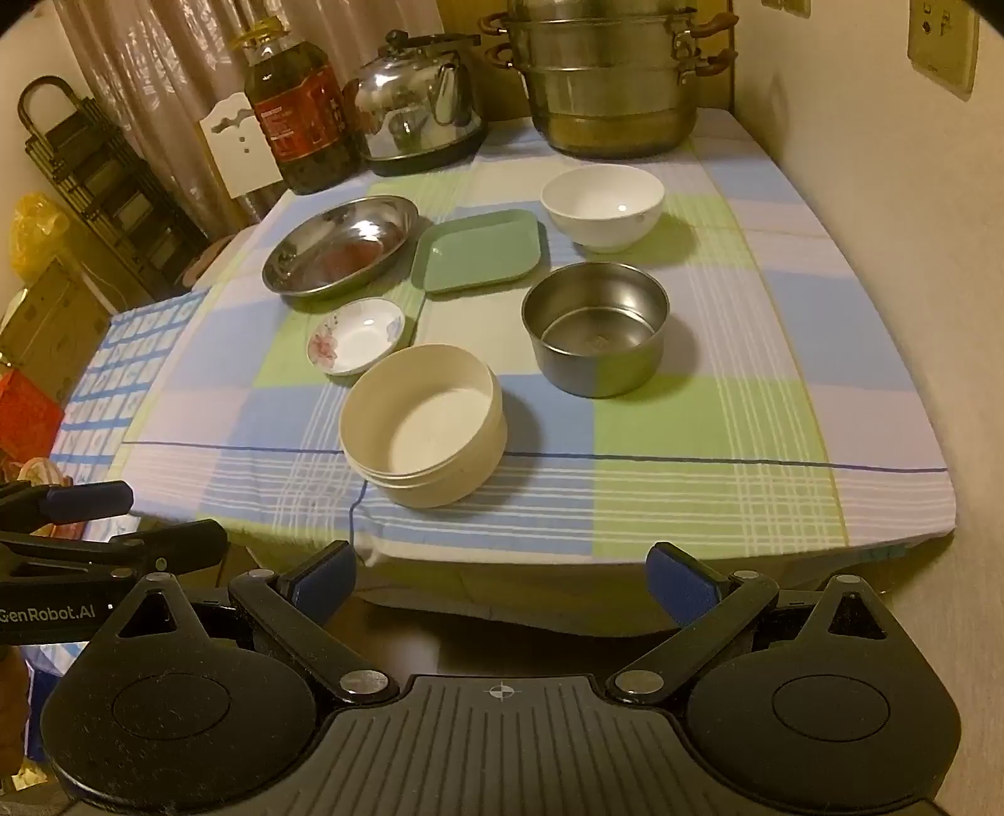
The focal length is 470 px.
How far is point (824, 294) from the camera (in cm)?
36.7
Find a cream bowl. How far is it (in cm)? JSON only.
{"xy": [424, 424], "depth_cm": 37.1}
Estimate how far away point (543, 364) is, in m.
0.362
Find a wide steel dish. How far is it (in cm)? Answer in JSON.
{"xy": [341, 243], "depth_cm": 58.3}
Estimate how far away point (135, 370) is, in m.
1.087
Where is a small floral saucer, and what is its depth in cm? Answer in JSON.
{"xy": [355, 336], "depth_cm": 46.3}
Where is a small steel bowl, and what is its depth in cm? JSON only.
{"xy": [597, 328], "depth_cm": 39.3}
